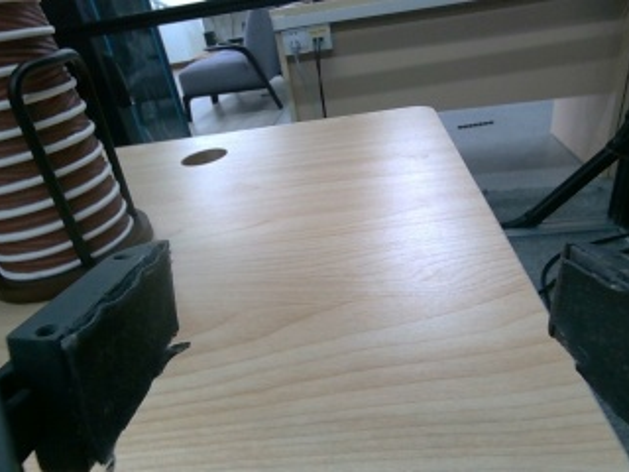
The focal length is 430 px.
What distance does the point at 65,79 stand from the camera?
24.9cm

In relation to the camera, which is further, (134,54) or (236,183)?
(134,54)

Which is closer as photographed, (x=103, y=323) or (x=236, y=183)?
(x=103, y=323)

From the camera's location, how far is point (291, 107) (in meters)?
1.662

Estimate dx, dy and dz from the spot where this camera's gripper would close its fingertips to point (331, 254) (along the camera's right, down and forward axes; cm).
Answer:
(-0.2, 0.5, 14.2)

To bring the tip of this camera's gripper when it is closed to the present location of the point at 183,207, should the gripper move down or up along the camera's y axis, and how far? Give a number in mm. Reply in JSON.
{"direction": "up", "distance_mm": 30}

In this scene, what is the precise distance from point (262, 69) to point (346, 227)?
3.380 m

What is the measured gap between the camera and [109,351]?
0.070 meters

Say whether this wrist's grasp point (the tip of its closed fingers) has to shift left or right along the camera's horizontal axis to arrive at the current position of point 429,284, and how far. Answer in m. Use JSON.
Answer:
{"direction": "right", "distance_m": 0.046}

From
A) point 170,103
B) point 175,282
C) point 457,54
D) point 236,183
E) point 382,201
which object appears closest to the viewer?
point 175,282

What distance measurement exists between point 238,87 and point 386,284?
352.5cm

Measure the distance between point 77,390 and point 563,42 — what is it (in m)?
1.769

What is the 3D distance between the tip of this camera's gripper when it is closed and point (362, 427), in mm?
74

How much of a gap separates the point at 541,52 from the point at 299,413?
1677 mm

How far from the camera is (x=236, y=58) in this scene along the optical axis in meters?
3.421

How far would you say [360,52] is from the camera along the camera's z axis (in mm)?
1526

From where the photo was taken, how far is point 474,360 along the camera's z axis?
0.168 meters

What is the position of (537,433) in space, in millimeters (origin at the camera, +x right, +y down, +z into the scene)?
(74, 65, 139)

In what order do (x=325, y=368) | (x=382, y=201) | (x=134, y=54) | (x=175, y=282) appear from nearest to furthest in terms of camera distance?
(x=325, y=368) < (x=175, y=282) < (x=382, y=201) < (x=134, y=54)

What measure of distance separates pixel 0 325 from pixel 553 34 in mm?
1707

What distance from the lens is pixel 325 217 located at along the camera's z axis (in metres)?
0.296

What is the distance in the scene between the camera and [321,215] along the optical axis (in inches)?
11.77

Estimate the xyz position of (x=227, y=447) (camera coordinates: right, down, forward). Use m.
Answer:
(-0.031, 0.076, 0.155)

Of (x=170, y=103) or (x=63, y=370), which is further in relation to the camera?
(x=170, y=103)

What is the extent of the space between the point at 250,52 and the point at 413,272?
3.421m

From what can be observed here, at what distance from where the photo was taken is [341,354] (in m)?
0.184

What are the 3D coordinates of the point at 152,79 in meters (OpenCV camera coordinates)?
(-0.858, -0.830, 2.284)
